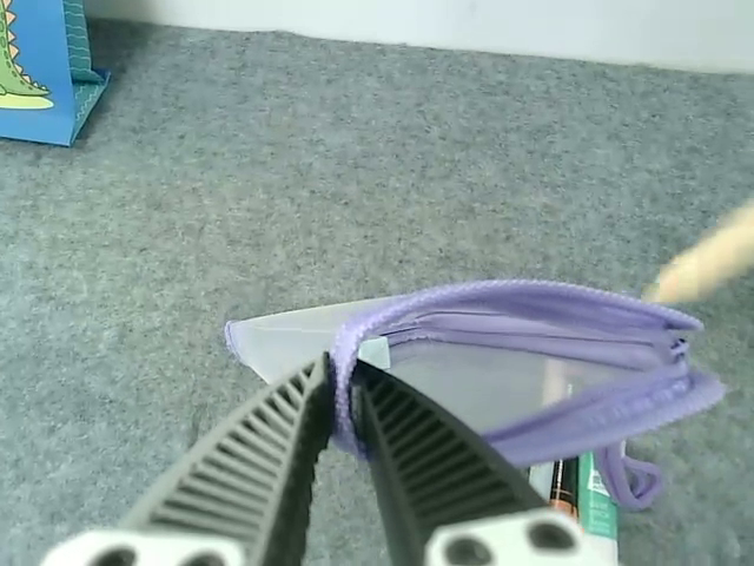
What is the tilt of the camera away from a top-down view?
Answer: 29°
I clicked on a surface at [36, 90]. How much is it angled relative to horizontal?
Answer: 53°
